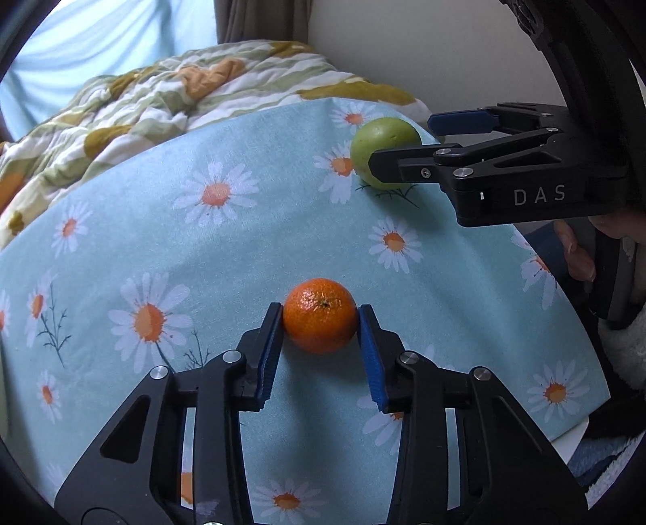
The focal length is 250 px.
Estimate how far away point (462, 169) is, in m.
0.077
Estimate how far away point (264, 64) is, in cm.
62.5
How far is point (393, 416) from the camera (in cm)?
10.8
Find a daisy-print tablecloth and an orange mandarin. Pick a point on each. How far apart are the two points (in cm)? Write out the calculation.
Daisy-print tablecloth: pixel (242, 250), depth ≈ 14.5 cm
Orange mandarin: pixel (320, 314), depth ≈ 10.2 cm
Offset in the image plane ≈ 5.3 cm
Depth offset = 14.5 - 10.2 = 4.3 cm
Total distance = √(offset in the image plane² + depth offset²) = √(5.3² + 4.3²) = 6.8 cm
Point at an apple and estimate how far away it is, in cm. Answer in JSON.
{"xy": [382, 135], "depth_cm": 14.5}
